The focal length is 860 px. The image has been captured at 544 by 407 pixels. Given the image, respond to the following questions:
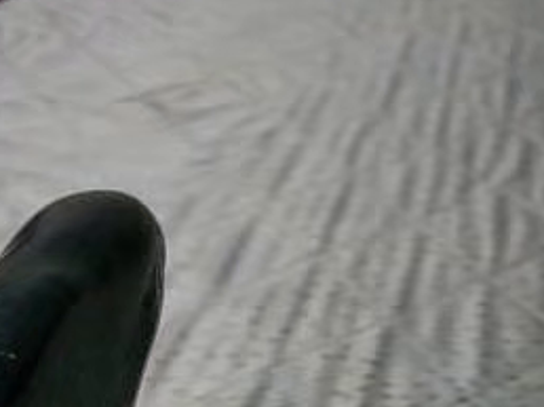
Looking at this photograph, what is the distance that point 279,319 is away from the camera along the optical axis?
63.4 centimetres

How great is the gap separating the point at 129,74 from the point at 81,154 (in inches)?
7.07

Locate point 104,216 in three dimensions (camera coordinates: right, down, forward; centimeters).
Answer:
(-1.8, 0.1, 9.4)

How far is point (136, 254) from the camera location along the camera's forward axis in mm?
95

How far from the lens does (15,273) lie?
80 mm

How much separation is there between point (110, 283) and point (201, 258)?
2.044ft

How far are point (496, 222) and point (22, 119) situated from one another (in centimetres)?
52.7

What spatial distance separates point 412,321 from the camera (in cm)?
61.6

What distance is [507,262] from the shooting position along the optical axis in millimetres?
660

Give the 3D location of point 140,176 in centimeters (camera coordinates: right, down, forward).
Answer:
(-12.1, -2.5, 82.4)

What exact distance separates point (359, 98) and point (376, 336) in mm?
369

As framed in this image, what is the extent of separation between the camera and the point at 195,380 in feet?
1.941

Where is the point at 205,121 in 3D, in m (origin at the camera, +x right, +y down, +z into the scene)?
(-0.067, -0.085, 0.904)

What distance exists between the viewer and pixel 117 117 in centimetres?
93.5

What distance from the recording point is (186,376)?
595mm

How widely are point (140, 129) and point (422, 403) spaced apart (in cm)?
46.8

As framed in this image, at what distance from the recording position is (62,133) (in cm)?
91.6
